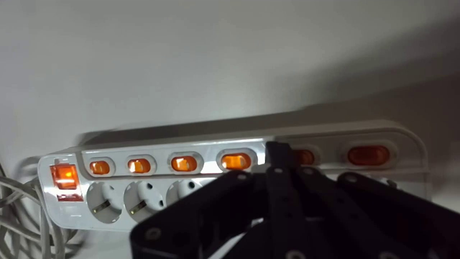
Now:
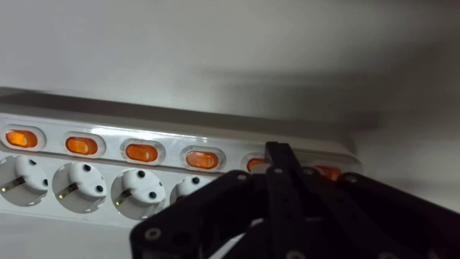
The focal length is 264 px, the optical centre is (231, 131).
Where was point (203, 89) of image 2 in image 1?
[272, 86]
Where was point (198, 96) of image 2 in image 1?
[268, 94]
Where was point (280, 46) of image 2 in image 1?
[343, 19]
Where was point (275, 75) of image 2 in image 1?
[345, 50]
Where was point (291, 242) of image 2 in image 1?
on the gripper
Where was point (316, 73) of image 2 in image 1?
[395, 34]
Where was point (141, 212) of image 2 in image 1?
hidden
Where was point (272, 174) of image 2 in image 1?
on the gripper
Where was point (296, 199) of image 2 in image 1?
on the gripper
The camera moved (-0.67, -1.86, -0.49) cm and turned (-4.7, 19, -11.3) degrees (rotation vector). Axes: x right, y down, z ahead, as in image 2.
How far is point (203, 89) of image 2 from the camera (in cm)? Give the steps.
In image 1: (272, 86)
Lens distortion: small
Corrected for the turn = (272, 86) rotated by (4.7, -19, 11.3) degrees = (195, 64)
Parallax in y = 64 - 89 = -25 px
Pixels from centre = 64 - 131 = -67 px
Depth = (focal length * move down - pixels from centre * move ahead) / parallax = (264 * (-1.86) - (-67) * (-0.49)) / (-25) = (-491.04 - 32.83) / (-25) = -523.87 / (-25) = 21.0 cm
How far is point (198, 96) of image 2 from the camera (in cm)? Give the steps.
In image 1: (268, 94)
Lens distortion: small
Corrected for the turn = (268, 94) rotated by (4.7, -19, 11.3) degrees = (189, 71)
Parallax in y = 71 - 96 = -25 px
Pixels from centre = 71 - 131 = -60 px
Depth = (focal length * move down - pixels from centre * move ahead) / parallax = (264 * (-1.86) - (-60) * (-0.49)) / (-25) = (-491.04 - 29.4) / (-25) = -520.44 / (-25) = 20.8 cm
